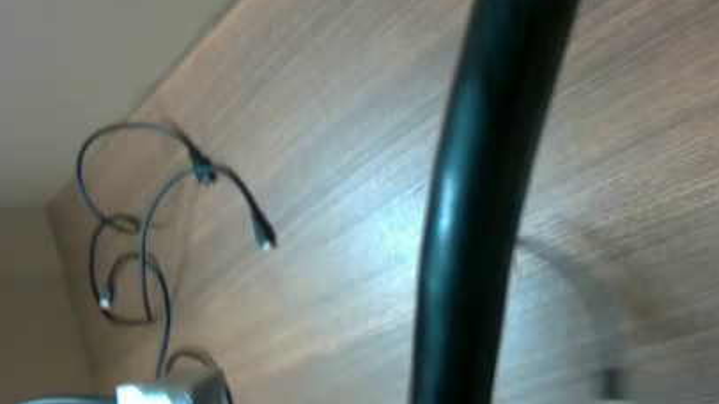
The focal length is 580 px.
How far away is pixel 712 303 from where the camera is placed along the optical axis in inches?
13.67

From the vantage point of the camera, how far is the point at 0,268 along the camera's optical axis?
0.894 metres

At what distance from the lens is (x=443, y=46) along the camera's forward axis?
0.480 metres

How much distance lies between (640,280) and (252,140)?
424 mm

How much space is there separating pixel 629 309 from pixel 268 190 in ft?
1.269

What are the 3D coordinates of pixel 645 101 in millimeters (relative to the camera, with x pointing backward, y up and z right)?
(-374, 69, 195)

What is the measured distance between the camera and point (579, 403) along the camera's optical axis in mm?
408

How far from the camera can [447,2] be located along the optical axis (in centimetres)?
47.7

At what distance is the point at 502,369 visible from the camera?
0.451m

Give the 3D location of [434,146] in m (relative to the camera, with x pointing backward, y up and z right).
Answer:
(-0.493, 0.047, 0.066)

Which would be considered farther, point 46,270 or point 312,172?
point 46,270

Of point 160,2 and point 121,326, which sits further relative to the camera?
point 121,326

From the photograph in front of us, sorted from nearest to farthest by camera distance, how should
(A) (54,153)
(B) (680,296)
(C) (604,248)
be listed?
(B) (680,296)
(C) (604,248)
(A) (54,153)

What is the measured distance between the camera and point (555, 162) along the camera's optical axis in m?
0.418

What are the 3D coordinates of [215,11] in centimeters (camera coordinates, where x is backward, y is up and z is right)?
(-66.2, 20.5, -15.3)

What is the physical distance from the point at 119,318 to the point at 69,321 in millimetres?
129

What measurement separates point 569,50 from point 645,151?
0.305 feet

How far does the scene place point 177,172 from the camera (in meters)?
0.734

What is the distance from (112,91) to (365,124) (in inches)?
14.61

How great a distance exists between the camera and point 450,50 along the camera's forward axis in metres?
0.476

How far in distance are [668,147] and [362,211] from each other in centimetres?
27.5

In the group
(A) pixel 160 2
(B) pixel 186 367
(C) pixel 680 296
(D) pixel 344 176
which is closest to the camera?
(C) pixel 680 296

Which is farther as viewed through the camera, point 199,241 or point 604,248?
point 199,241
